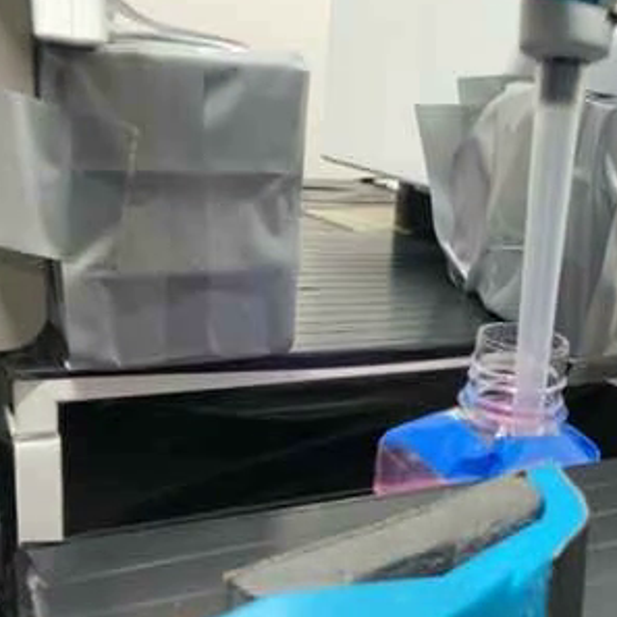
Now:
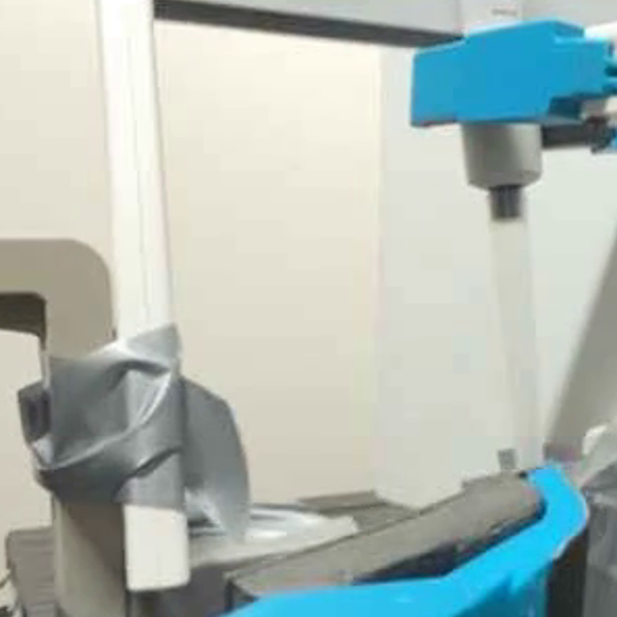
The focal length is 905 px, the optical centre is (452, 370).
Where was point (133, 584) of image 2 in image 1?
[44, 30]
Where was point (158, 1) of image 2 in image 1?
out of view
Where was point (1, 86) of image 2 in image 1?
out of view
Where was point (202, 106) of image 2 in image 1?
out of view
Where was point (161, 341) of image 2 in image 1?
out of view
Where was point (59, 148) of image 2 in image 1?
out of view
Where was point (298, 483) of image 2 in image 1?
hidden
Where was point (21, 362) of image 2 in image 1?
out of view
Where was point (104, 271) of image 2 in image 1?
out of view
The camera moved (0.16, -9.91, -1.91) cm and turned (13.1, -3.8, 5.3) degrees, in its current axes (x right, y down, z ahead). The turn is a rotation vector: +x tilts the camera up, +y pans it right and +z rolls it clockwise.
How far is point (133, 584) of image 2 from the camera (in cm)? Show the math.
In image 1: (44, 30)
Lens distortion: small
With the camera's turn undone = (44, 30) rotated by (-13.1, 3.8, -5.3) degrees = (115, 289)
Disparity in y = 289 - 584 = -295 px
Pixels from centre = 289 - 370 = -81 px
Depth = (focal length · move down - pixels from centre · move ahead) / disparity = (905 · (-9.91) - (-81) · (-1.91)) / (-295) = (-8968.55 - 154.71) / (-295) = -9123.26 / (-295) = 30.9 cm
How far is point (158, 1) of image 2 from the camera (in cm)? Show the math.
In image 1: out of view, so can't triangulate
Depth by eye ≈ 37.1 cm
